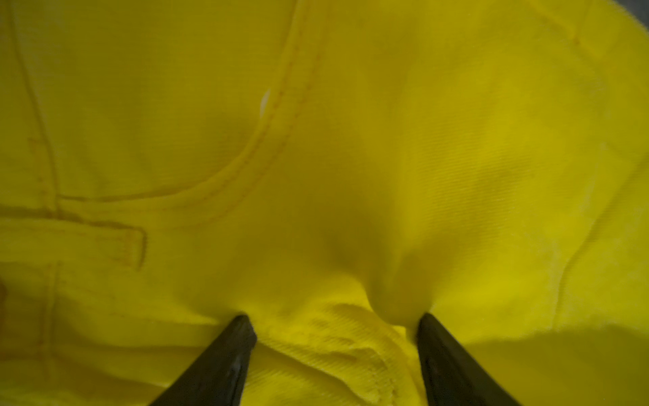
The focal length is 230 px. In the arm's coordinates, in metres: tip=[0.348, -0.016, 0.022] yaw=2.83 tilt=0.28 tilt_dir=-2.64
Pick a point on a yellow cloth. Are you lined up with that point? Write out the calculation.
Yellow cloth: pixel (436, 174)
Spot straight below the gripper: (326, 328)
Offset right in the image: about 0.042 m
Offset up in the image: about 0.060 m
Image right, in the arm's axes = (cos(yaw), sin(yaw)) = (cos(2.83), sin(2.83)) = (-0.952, 0.307)
Image up, in the arm's axes = (-sin(yaw), cos(yaw)) = (-0.307, -0.952)
Move = offset right * image right + offset up * image up = 0.042 * (-0.952, 0.307) + 0.060 * (-0.307, -0.952) = (-0.058, -0.044) m
Goal = tip + move = (0.348, -0.016) + (-0.058, -0.044) = (0.290, -0.060) m
Distance to move = sqrt((-0.058)^2 + (-0.044)^2) = 0.073 m
Lined up (within 0.02 m)? 0.073 >= 0.02, so no
